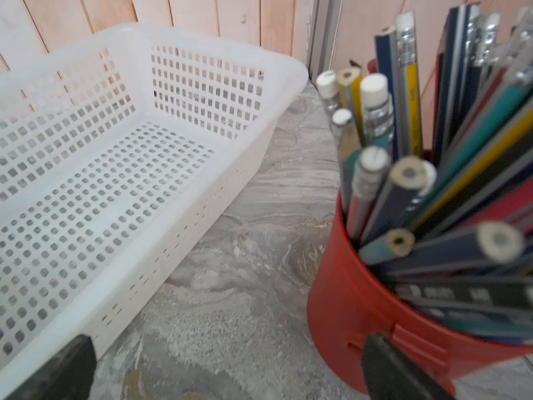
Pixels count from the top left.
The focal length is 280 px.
How big is the sideways gap from the hand to the red round cup located at (366, 299), and which way?
A. 58 mm to the right B. 58 mm to the left
Answer:
A.
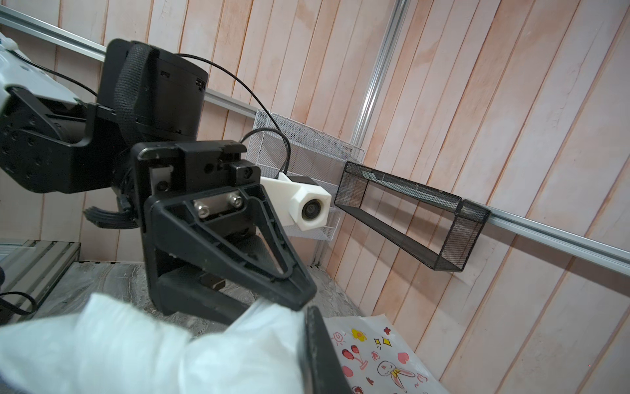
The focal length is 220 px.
How big is the sideways gap from the hand to the woven black strap located at (131, 85), and which way?
A. 118 mm to the right B. 118 mm to the left
Answer:
B.
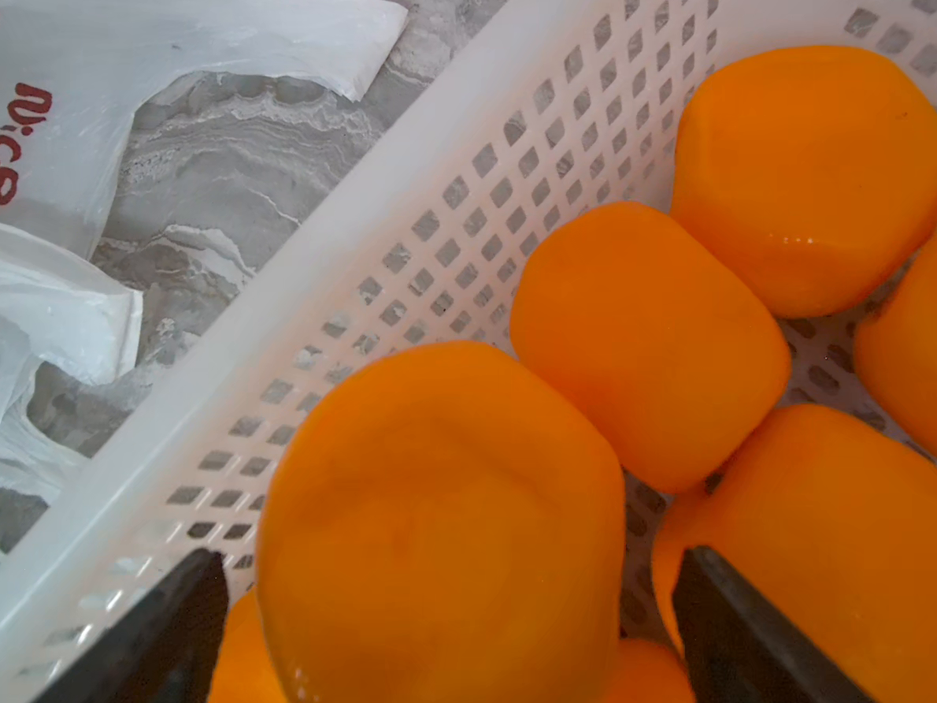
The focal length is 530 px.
How big is the sideways gap from the hand to the orange located at (441, 483), and which way, in millimeters?
Answer:
3 mm to the left
